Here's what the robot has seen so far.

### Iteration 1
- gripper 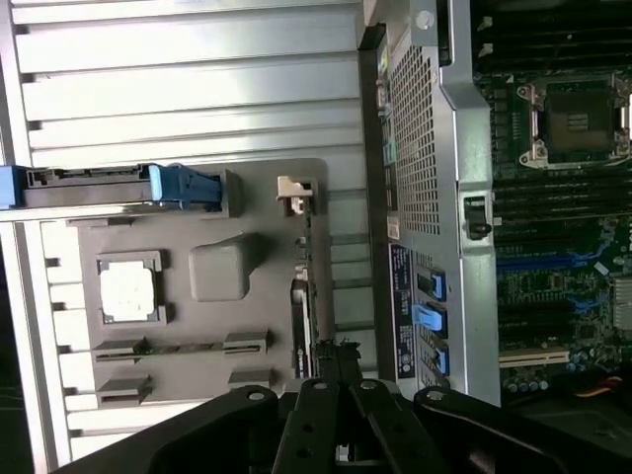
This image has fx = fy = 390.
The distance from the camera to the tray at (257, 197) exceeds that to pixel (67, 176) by 149 millimetres.
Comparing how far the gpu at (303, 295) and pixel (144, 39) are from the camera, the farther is pixel (144, 39).

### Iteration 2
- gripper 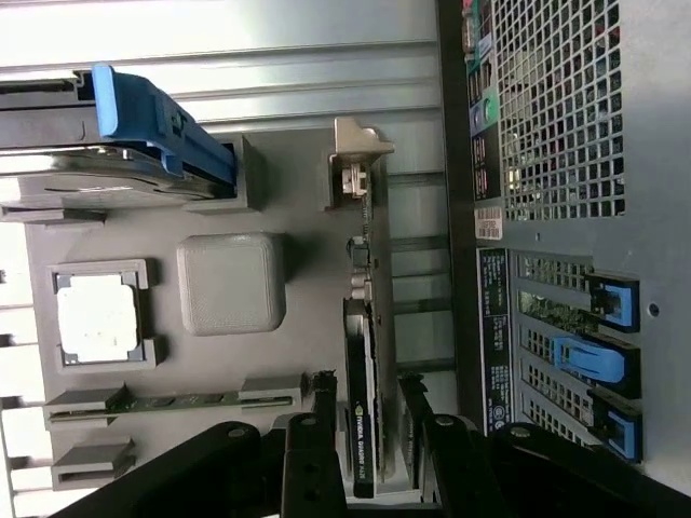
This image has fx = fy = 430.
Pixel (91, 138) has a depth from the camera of 106 millimetres.

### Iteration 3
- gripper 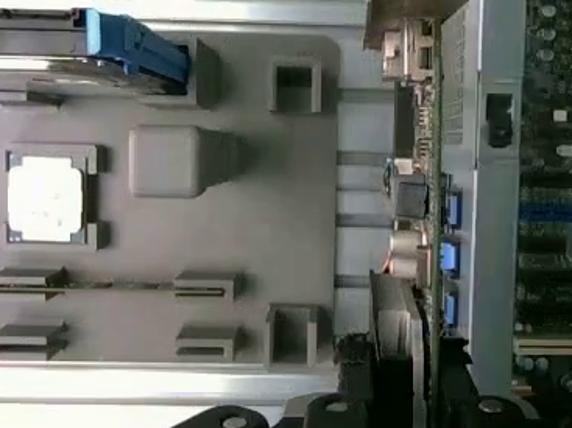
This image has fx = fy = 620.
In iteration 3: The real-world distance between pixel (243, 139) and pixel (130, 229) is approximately 90 millimetres.
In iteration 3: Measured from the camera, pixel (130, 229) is 397 millimetres away.
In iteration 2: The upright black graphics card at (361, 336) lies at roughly 189 millimetres from the camera.
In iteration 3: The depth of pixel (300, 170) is 384 millimetres.
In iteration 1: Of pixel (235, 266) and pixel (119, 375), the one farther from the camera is pixel (119, 375).
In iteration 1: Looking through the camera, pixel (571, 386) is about 326 millimetres away.
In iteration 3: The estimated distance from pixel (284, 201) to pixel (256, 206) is 18 millimetres.
